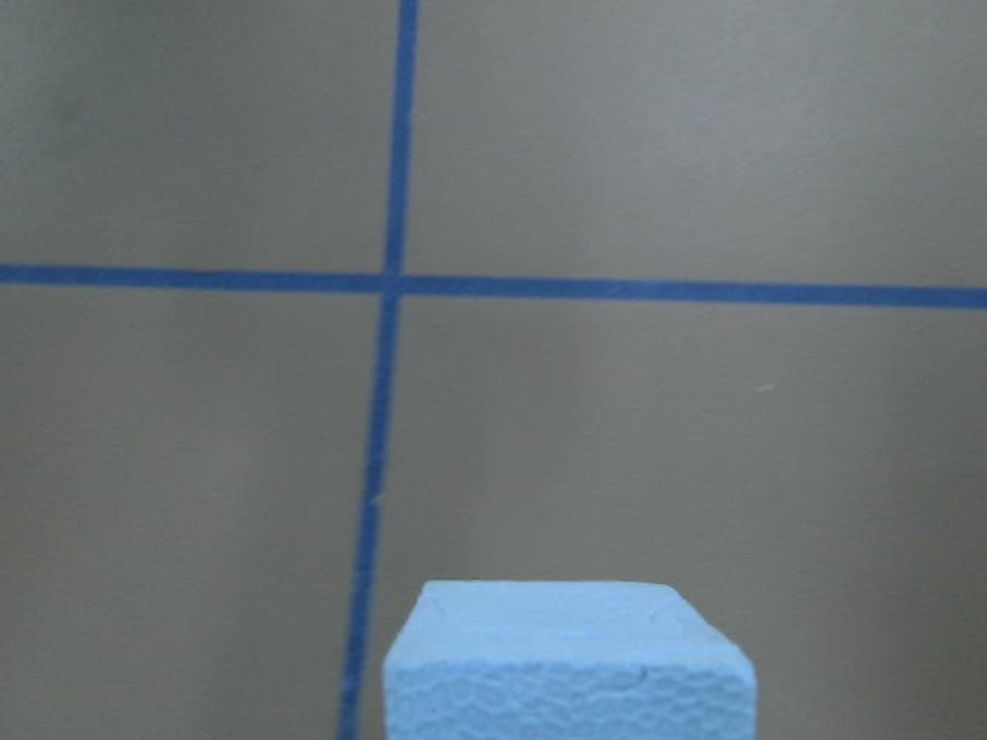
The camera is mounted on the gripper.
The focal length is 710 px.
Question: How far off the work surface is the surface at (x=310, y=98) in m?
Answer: around 0.000 m

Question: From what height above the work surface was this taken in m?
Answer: around 0.337 m

